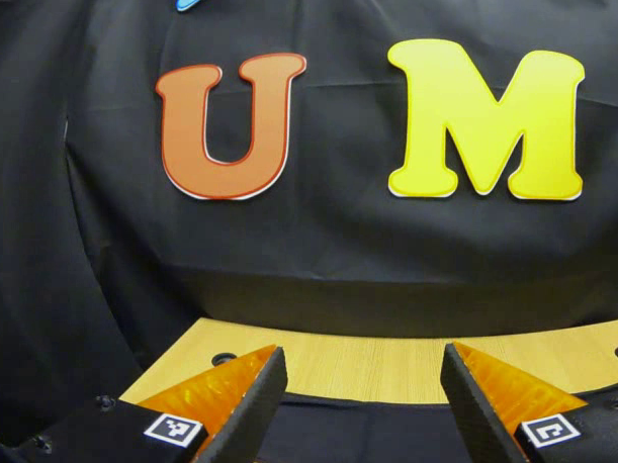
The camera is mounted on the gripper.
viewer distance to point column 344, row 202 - 52.4cm.
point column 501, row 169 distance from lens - 44.4cm.
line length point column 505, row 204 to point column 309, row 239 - 34.2cm.
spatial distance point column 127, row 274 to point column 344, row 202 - 56.3cm.
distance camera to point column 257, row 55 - 49.0cm.
